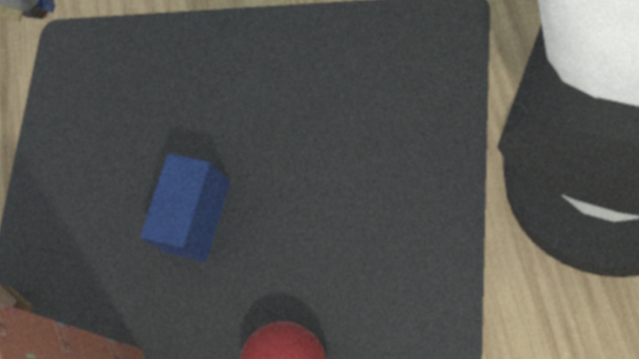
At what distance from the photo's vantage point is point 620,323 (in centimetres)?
54.1

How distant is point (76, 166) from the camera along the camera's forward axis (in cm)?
66.7

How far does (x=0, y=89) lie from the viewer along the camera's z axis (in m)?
0.711

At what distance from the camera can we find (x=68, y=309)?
628mm

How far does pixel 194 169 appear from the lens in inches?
23.25

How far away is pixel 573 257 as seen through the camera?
52.9cm

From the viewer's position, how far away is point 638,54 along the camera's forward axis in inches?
12.86
